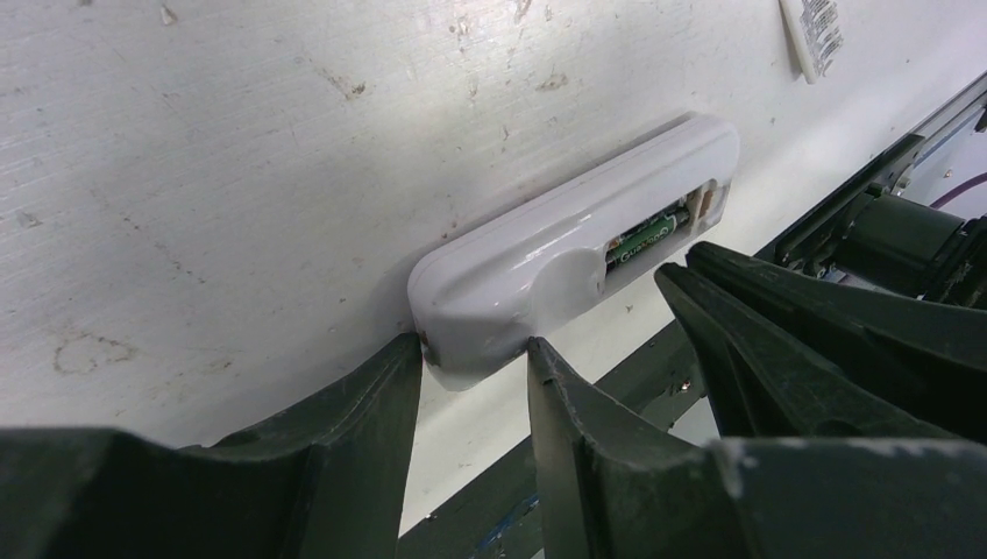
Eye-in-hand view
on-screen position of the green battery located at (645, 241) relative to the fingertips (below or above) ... Above.
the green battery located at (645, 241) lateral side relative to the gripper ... Right.
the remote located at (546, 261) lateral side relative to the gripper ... Right.
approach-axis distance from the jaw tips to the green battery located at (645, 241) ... 3.8 centimeters.
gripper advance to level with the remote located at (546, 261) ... 1.2 centimeters.
